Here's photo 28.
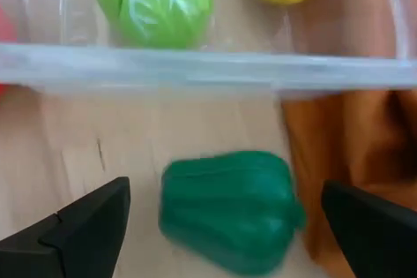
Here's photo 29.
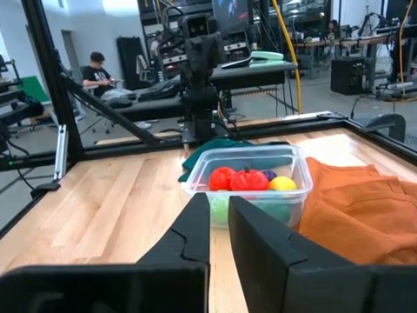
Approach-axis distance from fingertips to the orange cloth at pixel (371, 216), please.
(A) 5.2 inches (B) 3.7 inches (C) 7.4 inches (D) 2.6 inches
C
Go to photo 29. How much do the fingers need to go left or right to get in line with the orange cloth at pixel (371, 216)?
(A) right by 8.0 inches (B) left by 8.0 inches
A
